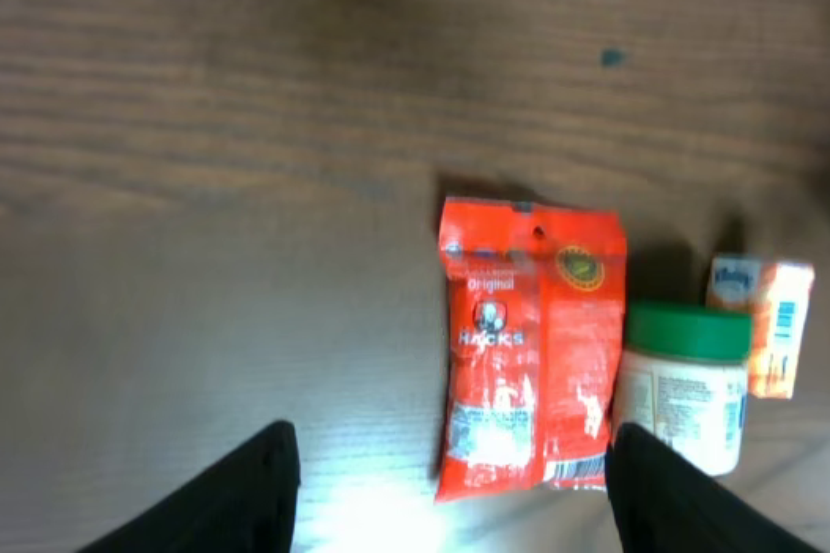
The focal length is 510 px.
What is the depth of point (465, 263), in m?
0.26
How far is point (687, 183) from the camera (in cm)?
31.6
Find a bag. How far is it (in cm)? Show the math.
Position in the image: (531, 256)
Edge pixels: (530, 487), (533, 205)
Size in the image = √((533 - 530)² + (487 - 205)²) = 282 px
Real size ≈ 15.3 cm
Distance = focal length · real size / size in the image = 510 · 15.3 / 282 = 27.7 cm
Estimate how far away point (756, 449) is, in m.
0.34
